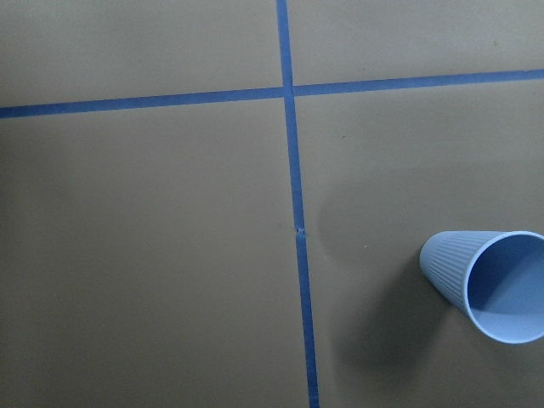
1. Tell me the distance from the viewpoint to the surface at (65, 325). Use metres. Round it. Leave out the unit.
0.36
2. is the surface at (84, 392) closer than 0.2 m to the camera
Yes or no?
no
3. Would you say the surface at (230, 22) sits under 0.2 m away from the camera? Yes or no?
no
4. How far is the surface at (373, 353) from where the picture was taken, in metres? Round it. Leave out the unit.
0.38
